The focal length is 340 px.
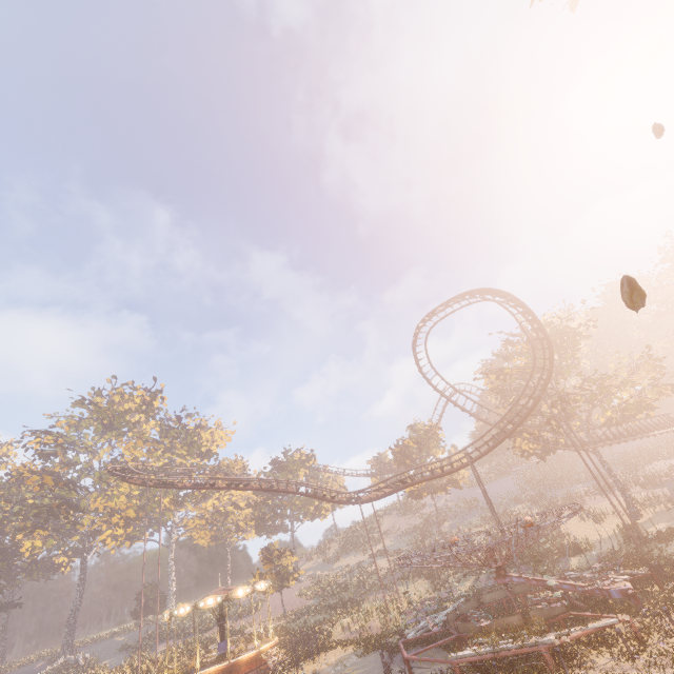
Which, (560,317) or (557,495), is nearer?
(560,317)

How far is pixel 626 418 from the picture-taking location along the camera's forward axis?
32969 mm

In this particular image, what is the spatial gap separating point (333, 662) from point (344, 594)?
20.8m

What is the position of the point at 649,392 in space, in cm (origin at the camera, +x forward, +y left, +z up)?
(3069, -2843, -503)

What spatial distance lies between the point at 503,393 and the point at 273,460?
44214mm

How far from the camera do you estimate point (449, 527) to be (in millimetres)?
51594

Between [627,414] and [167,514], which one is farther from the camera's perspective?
[167,514]

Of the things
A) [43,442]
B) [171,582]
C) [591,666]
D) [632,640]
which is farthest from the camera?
[43,442]

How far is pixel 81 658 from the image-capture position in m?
41.8

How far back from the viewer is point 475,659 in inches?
467

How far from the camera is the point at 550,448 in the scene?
35.7 m

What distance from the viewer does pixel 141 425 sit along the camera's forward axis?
214ft

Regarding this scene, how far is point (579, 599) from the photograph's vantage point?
15961 mm

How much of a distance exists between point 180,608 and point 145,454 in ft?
120

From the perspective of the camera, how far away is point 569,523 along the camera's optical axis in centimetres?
3522

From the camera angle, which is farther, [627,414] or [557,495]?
[557,495]

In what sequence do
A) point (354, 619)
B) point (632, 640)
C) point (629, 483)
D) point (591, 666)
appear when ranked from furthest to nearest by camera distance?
point (629, 483)
point (354, 619)
point (632, 640)
point (591, 666)

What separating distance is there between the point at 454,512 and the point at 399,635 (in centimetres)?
4015

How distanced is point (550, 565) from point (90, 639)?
236 ft

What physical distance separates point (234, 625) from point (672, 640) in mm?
47320

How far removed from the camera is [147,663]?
31.1 meters

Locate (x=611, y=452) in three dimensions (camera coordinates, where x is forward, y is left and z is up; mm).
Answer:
(58969, -48004, -20178)

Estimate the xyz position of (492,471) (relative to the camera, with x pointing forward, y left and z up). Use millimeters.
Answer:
(78562, -36212, -31302)
